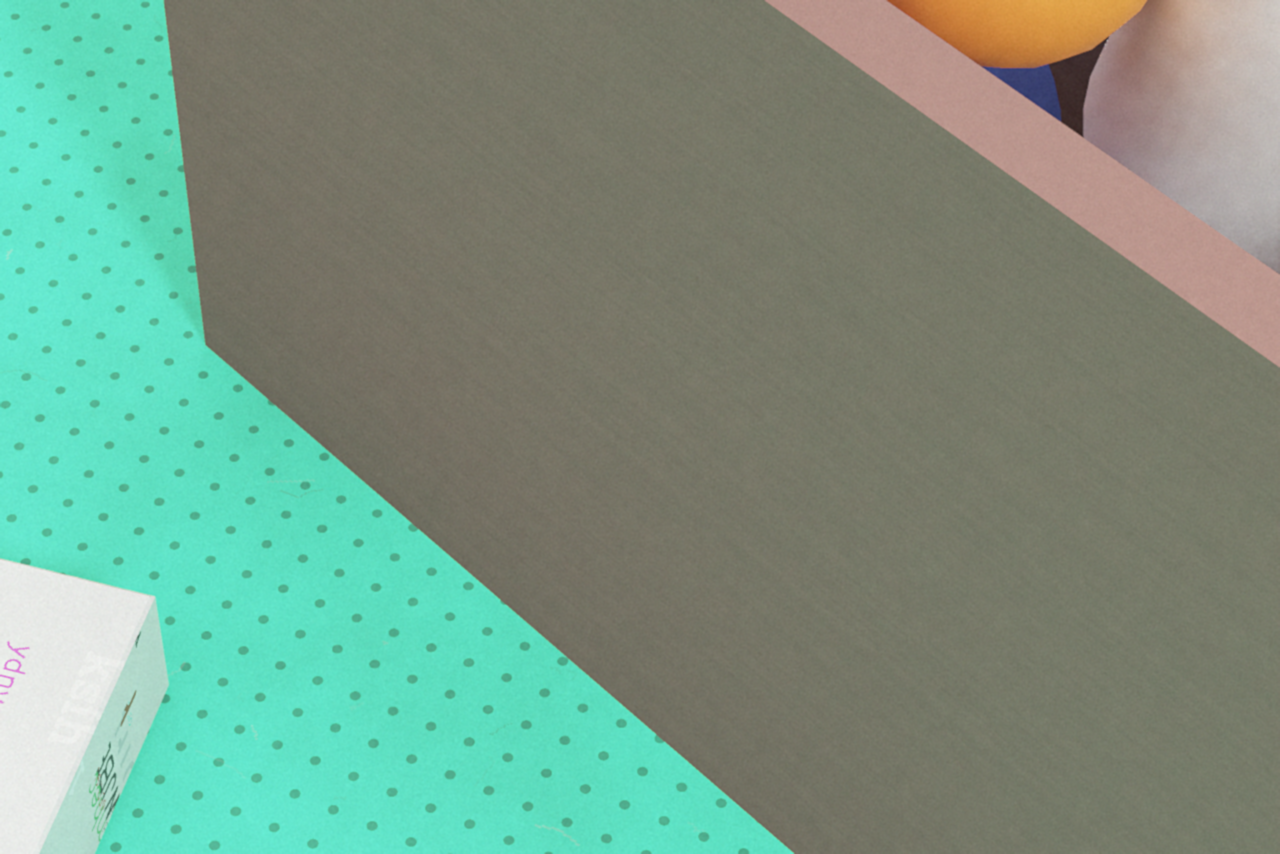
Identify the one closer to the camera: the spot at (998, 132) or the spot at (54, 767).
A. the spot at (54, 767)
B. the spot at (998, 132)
B
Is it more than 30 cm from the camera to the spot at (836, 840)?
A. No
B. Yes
B
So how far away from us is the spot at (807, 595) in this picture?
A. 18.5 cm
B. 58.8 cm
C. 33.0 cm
B
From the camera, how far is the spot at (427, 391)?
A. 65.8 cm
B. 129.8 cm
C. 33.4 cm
A
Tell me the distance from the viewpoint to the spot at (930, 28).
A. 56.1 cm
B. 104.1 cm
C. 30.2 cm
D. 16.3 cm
A
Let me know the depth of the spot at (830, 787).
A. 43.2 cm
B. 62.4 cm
B
